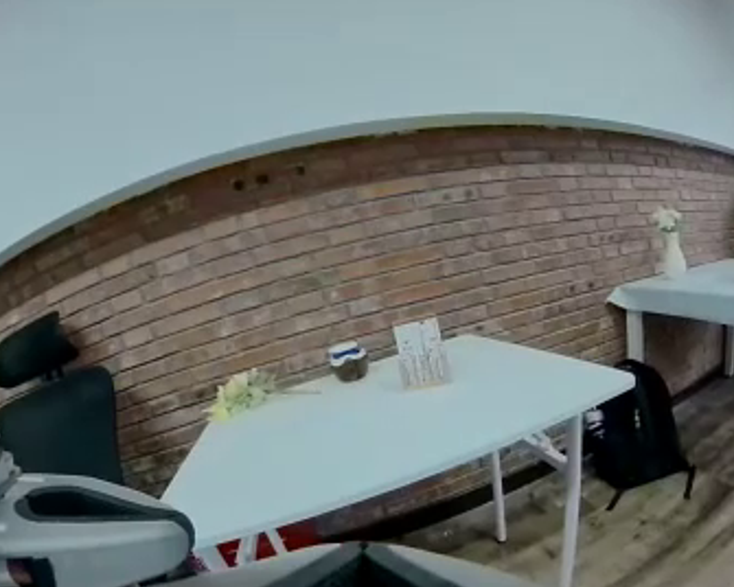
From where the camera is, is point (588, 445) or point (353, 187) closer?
point (353, 187)

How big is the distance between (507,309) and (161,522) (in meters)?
1.209

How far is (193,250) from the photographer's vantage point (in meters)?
0.978

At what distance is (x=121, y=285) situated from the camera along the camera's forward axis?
93.1cm

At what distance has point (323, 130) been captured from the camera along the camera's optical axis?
937 mm

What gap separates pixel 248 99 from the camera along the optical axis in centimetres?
90.3

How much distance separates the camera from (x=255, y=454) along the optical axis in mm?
505

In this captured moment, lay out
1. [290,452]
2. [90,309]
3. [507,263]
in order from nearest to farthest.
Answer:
[290,452], [90,309], [507,263]

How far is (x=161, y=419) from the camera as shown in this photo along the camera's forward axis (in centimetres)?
93.1

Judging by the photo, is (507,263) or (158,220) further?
(507,263)

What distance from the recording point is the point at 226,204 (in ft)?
3.282

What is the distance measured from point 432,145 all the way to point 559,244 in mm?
601

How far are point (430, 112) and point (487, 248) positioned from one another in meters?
0.477

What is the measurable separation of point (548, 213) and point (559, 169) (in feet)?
0.645

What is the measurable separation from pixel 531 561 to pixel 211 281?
137.4 centimetres

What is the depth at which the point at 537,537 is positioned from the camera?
34.08 inches

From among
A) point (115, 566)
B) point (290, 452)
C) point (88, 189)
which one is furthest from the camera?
point (88, 189)

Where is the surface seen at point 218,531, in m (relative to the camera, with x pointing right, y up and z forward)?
(-0.184, -0.272, 0.307)

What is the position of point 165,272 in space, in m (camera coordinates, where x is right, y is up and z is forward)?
(-0.615, 0.089, 0.959)

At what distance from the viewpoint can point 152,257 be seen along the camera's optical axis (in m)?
0.953

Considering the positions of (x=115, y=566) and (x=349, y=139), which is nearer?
(x=115, y=566)

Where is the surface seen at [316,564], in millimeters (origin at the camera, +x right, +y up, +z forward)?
(-16, -79, 76)

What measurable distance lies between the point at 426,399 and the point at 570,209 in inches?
43.25
